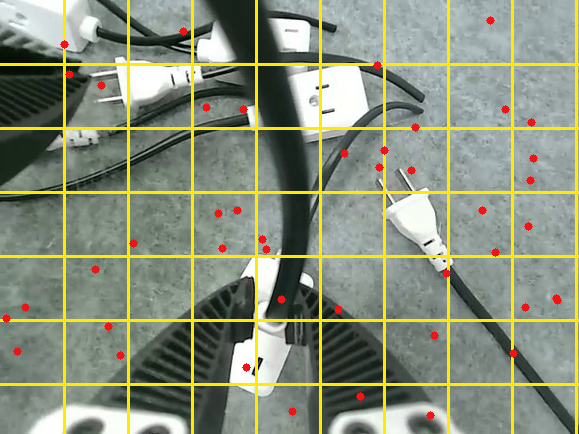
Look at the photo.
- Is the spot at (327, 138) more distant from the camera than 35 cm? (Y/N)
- N
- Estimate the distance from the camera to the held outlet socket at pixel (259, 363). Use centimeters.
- About 17.3 cm.
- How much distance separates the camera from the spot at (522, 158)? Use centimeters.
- Its depth is about 23.0 cm.
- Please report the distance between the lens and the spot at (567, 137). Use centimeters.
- Maybe 24.1 cm.
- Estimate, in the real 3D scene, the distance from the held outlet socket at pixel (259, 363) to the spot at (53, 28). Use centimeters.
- Straight line: 18.0 cm.
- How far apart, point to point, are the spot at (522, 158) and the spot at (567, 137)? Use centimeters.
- Straight line: 3.7 cm.
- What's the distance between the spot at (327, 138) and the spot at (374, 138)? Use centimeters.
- Looks like 2.7 cm.
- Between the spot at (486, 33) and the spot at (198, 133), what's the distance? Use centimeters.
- Close to 19.2 cm.
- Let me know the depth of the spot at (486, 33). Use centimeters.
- Approximately 25.8 cm.
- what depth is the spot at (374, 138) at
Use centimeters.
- Its depth is about 21.9 cm.
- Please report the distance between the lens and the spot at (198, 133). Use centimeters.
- 19.9 cm or so.
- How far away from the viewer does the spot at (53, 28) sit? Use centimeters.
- That's 19.3 cm.
